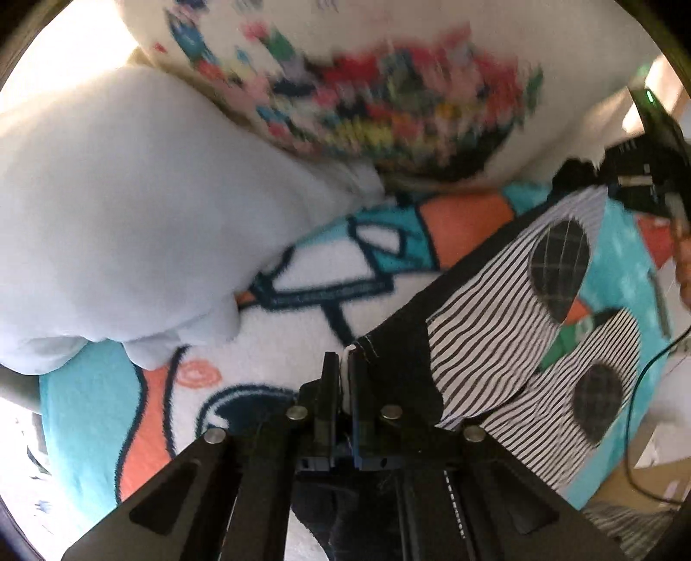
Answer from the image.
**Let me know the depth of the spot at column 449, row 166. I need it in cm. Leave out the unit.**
16.6

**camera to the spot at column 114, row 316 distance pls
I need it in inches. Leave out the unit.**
4.6

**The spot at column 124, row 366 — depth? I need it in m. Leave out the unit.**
0.164

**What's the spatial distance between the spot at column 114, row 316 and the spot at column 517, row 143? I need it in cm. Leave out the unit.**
29.1

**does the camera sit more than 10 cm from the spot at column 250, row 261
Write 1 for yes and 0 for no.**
1

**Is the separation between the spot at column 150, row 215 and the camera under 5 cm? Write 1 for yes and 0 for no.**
0

